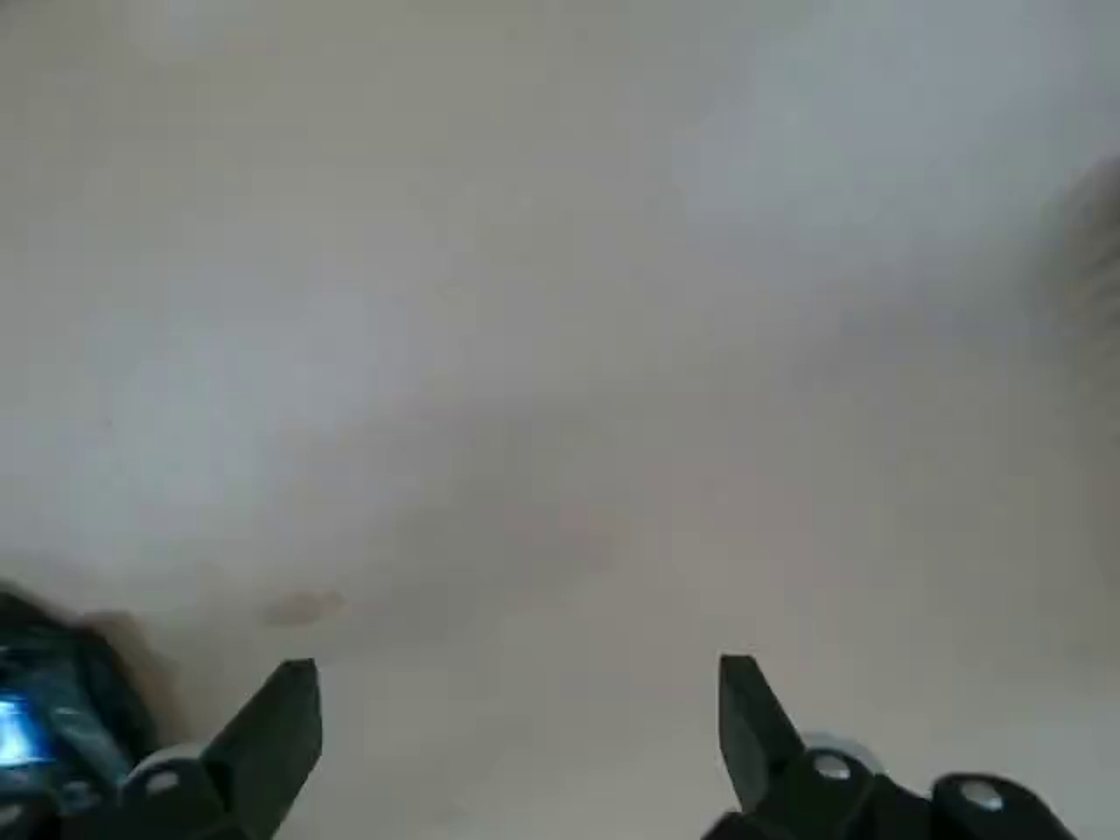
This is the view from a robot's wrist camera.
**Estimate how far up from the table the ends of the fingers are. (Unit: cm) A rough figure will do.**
30

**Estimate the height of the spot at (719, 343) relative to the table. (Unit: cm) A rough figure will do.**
0

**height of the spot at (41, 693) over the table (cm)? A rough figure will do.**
6

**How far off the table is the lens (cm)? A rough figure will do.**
44

